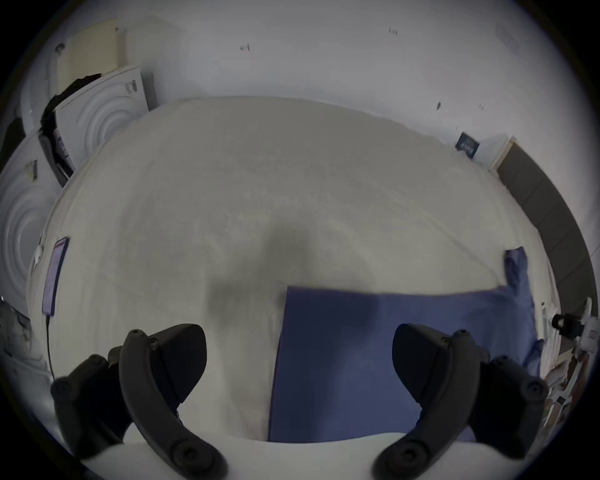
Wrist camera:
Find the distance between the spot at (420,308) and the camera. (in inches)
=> 5.4 inches, roughly.
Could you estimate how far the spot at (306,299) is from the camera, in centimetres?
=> Maybe 13.7 centimetres.
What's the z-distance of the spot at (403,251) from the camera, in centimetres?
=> 16.5 centimetres or so.
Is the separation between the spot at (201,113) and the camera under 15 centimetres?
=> no
